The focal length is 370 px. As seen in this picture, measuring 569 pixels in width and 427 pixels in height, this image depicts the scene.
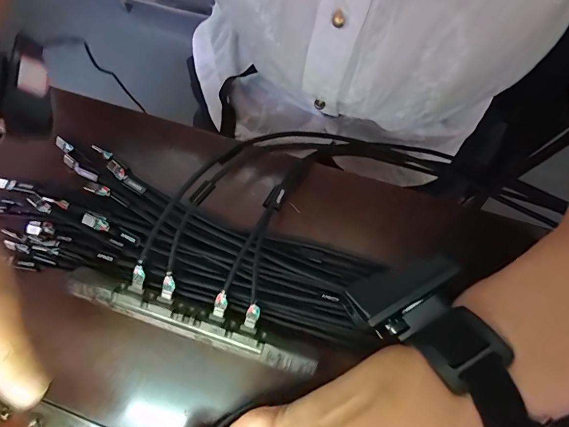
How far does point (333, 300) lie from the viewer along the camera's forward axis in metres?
0.263

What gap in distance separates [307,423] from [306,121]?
292 millimetres

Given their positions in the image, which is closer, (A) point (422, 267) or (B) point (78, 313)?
(A) point (422, 267)

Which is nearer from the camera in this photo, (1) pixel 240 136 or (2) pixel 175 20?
(1) pixel 240 136

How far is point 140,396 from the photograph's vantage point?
26.2cm

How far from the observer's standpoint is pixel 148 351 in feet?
0.905

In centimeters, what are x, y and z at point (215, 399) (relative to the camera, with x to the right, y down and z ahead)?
(-5.1, 13.6, 26.7)

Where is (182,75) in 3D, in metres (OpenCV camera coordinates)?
(-0.461, -0.618, 1.629)

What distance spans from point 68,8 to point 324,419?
1.494m

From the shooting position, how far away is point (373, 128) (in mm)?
380

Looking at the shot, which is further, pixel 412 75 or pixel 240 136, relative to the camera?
pixel 240 136

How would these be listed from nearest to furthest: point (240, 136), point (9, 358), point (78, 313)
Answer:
point (9, 358) < point (78, 313) < point (240, 136)

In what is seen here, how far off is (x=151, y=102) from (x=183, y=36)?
0.322 m

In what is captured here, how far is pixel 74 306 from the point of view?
265 mm

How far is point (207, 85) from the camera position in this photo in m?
0.447

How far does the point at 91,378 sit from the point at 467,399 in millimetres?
237

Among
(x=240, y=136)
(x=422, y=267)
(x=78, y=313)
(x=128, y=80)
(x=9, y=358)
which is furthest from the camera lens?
(x=128, y=80)

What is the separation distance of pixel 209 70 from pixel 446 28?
0.299 meters

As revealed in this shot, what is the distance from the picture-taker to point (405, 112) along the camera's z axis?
0.292 meters

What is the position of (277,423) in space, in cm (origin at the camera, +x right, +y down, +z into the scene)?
(-0.4, 10.7, 18.9)

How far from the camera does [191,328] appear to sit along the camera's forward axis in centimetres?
24.0

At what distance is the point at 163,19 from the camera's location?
60.10 inches

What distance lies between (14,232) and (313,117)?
0.960 feet
